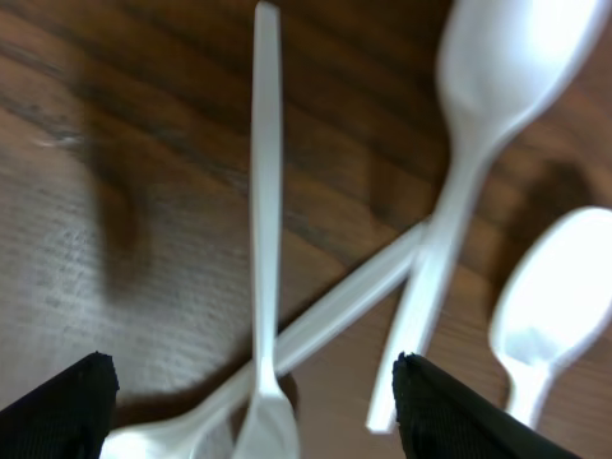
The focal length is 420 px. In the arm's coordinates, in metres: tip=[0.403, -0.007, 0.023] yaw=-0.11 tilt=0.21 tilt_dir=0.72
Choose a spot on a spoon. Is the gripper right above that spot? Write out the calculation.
Spoon: pixel (518, 42)
Where the gripper would land: (231, 308)
Error right in the picture ≈ 0.071 m
Error up in the picture ≈ 0.075 m
Picture right, in the arm's axes = (cos(yaw), sin(yaw)) = (cos(-0.11), sin(-0.11)) = (0.994, -0.110)
Picture up, in the arm's axes = (-sin(yaw), cos(yaw)) = (0.110, 0.994)
Move = error right * picture right + error up * picture up = 0.071 * (0.994, -0.110) + 0.075 * (0.110, 0.994) = (0.079, 0.067) m
New position = tip + move = (0.403, -0.007) + (0.079, 0.067) = (0.482, 0.060) m
Length of the move = sqrt(0.079^2 + 0.067^2) = 0.104 m
Lined up (within 0.02 m)? 0.104 >= 0.02, so no
